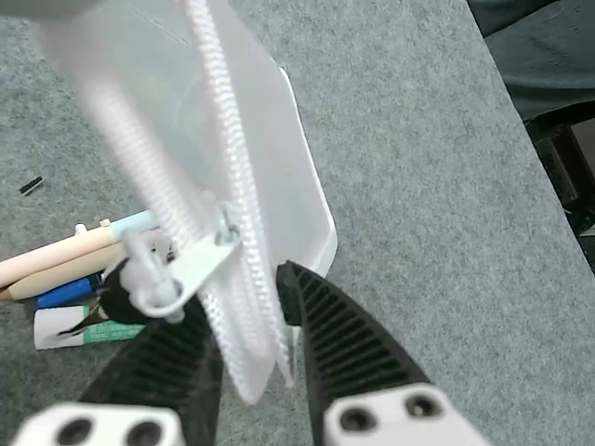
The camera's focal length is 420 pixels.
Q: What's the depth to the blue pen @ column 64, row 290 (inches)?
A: 8.6in
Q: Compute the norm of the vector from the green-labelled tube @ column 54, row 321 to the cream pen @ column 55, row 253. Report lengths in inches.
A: 1.4in
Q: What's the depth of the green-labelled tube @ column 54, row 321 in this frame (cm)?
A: 20.8cm
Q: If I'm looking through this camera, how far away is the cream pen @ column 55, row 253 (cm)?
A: 21.7cm
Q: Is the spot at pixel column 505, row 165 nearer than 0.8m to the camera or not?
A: Yes
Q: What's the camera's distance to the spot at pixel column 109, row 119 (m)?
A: 0.085m
